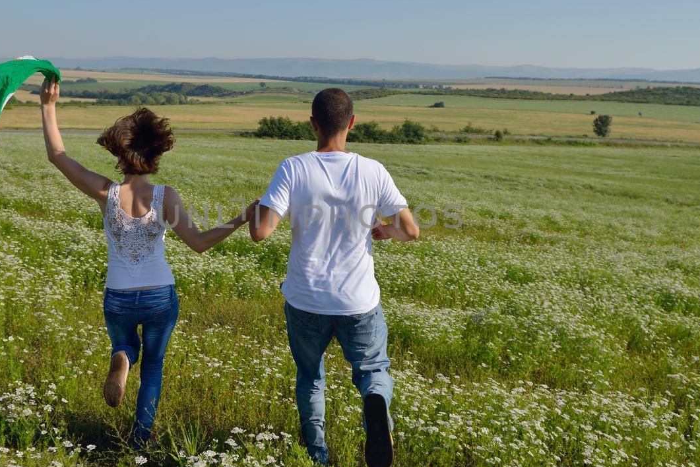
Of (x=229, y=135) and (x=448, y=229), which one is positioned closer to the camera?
(x=448, y=229)

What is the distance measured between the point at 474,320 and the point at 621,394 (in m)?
2.10

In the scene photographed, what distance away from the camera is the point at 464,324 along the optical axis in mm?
7677

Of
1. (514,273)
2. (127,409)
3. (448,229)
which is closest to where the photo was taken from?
(127,409)

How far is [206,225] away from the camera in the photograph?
13.2 m

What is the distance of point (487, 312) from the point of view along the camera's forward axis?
804cm

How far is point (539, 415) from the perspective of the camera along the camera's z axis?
505cm

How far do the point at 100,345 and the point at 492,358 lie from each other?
4.09 meters

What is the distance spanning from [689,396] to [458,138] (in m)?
69.5

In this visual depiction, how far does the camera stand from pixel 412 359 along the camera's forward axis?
21.6 ft

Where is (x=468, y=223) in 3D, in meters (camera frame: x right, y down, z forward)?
(3.59, -0.33, 18.47)

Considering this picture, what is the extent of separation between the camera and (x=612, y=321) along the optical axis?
341 inches

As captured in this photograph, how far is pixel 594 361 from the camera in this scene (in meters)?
6.98

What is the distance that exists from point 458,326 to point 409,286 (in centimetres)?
236

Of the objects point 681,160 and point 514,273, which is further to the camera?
point 681,160

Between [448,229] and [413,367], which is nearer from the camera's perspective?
[413,367]

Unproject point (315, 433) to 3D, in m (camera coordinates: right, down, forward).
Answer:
(-0.24, 1.36, 4.11)

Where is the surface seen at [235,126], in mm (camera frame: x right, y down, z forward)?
(-13846, -12829, 70477)

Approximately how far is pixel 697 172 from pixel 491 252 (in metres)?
40.6

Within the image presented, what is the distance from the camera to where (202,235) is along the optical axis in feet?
12.9

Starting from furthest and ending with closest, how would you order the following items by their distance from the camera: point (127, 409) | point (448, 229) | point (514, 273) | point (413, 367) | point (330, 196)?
point (448, 229), point (514, 273), point (413, 367), point (127, 409), point (330, 196)

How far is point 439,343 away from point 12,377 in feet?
14.2

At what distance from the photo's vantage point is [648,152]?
6278cm
